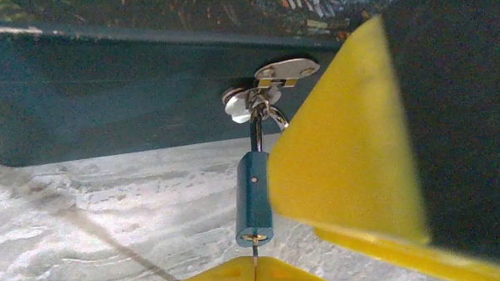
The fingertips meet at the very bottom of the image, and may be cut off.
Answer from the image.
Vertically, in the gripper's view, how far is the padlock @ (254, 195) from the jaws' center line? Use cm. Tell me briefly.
Roughly 2.0 centimeters up.

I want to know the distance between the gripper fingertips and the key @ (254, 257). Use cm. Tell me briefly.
Approximately 0.8 centimeters.

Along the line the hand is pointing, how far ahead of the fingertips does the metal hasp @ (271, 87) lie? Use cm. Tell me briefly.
Close to 3.1 centimeters.

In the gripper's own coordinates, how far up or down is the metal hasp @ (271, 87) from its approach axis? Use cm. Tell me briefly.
Go 4.7 centimeters up.

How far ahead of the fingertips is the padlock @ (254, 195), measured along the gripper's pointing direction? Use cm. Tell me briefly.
The padlock @ (254, 195) is 1.1 centimeters ahead.

